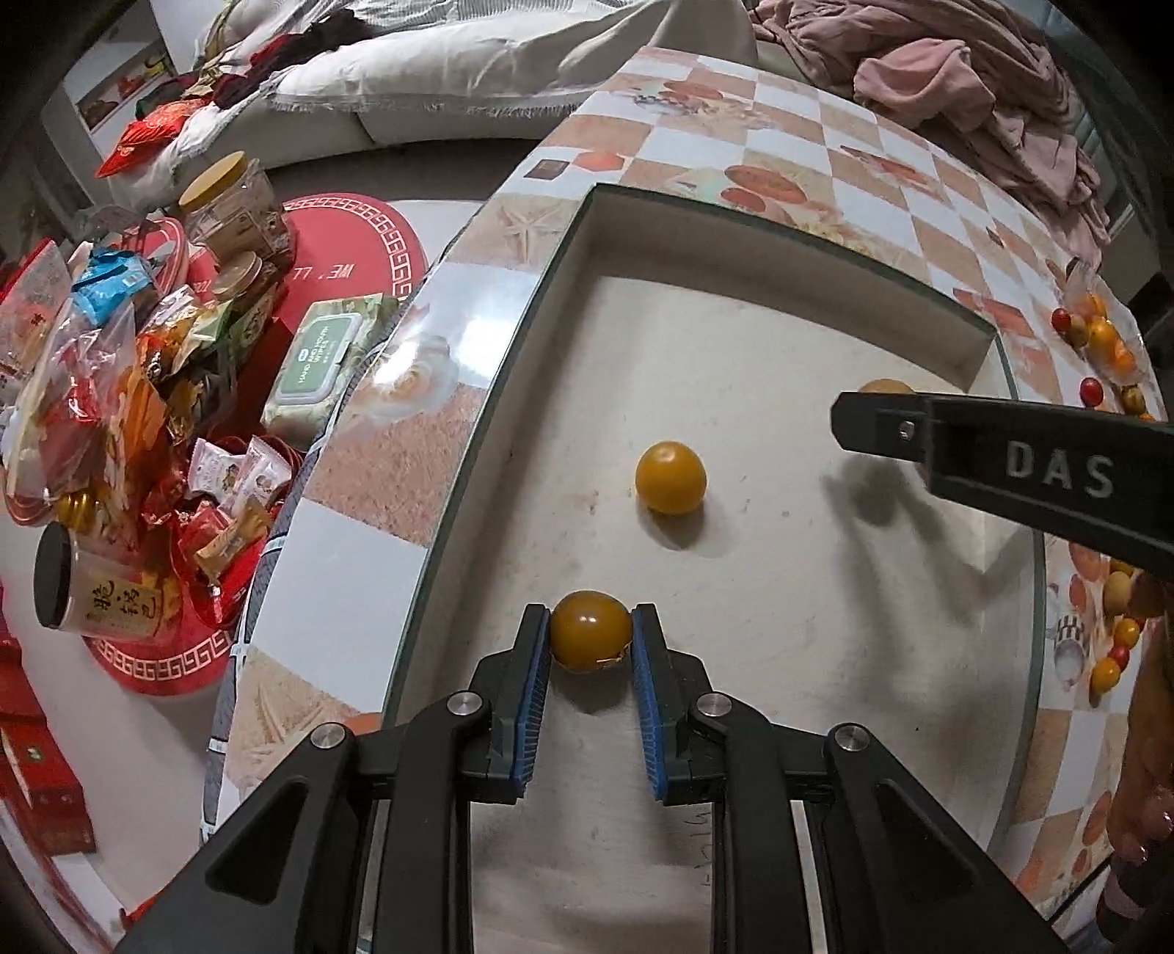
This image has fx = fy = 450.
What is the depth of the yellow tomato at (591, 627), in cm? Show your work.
Actual size ≈ 2.1 cm
Edge pixels: (591, 590), (591, 671)
Apparent size = 671 − 590 = 81 px
Distance = focal length × actual size ÷ apparent size = 450 × 2.1 ÷ 81 = 11.7 cm
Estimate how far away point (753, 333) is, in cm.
17.2
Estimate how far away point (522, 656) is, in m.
0.093
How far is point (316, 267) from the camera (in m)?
0.454
